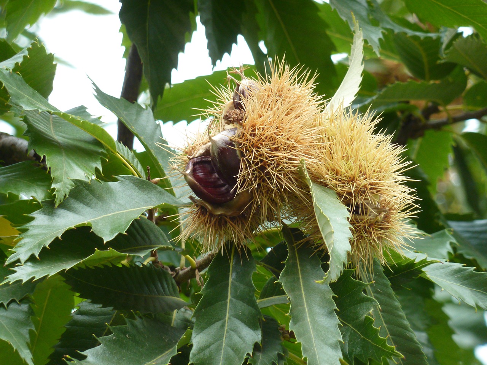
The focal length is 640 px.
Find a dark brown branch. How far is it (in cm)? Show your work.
Location: (130, 92)
Edges: (124, 144), (134, 44)
Size in pixels = √((134 - 124)² + (144 - 44)²) = 100 px
Real size ≈ 6.5 cm
Depth = focal length · real size / size in pixels = 640 · 6.5 / 100 = 41.6 cm
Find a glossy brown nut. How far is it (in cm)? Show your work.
Location: (225, 156)
Edges: (222, 131), (229, 185)
Size in pixels = √((229 - 222)² + (185 - 131)²) = 54 px
Real size ≈ 2.2 cm
Depth = focal length · real size / size in pixels = 640 · 2.2 / 54 = 26.1 cm
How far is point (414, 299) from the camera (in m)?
0.423
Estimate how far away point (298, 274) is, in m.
0.256
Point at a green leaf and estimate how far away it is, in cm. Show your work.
Location: (92, 212)
Edges: (8, 257), (161, 189)
Size in pixels = √((161 - 8)² + (257 - 189)²) = 167 px
Real size ≈ 6.7 cm
Depth = focal length · real size / size in pixels = 640 · 6.7 / 167 = 25.7 cm
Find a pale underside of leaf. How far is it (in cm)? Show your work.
Location: (350, 76)
Edges: (336, 111), (358, 23)
Size in pixels = √((358 - 336)² + (111 - 23)²) = 91 px
Real size ≈ 4.3 cm
Depth = focal length · real size / size in pixels = 640 · 4.3 / 91 = 30.2 cm
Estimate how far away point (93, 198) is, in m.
0.261
